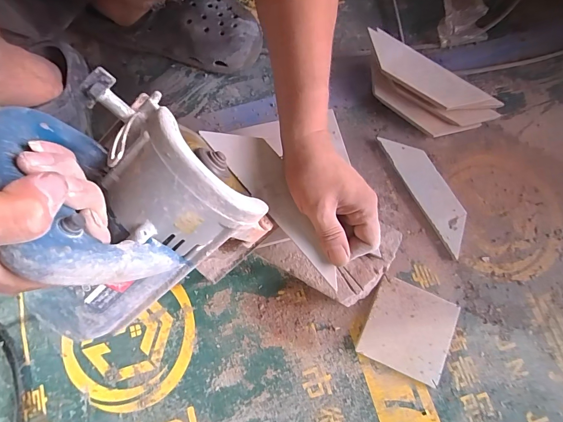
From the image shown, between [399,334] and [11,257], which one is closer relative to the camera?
[11,257]

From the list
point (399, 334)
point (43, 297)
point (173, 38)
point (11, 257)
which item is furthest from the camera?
point (173, 38)

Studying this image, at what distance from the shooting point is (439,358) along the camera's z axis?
39.6 cm

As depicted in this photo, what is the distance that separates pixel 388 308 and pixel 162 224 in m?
0.287

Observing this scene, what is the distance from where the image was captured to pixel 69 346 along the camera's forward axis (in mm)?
418

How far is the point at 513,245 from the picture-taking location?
424 mm

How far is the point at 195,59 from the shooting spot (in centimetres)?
47.2

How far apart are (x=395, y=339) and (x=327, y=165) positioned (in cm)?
23.9

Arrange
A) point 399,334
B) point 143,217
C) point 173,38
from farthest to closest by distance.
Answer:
point 173,38
point 399,334
point 143,217

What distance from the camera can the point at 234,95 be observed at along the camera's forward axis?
1.586 feet

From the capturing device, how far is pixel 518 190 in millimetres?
437

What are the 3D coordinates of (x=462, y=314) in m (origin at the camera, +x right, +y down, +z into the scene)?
(0.223, 0.127, 0.411)

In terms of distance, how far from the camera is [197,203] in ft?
0.798

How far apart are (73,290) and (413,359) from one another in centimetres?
35.8

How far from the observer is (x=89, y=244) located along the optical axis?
0.658 ft

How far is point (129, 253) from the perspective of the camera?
220mm

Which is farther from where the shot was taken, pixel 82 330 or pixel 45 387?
pixel 45 387

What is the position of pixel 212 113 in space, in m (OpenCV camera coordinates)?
(-0.098, -0.139, 0.478)

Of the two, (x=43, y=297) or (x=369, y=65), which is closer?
(x=43, y=297)

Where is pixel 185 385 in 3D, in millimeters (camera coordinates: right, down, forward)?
(-112, 204, 403)

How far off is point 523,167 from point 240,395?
47.2 cm

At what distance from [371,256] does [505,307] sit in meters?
0.189

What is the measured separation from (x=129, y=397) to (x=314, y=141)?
0.363 m
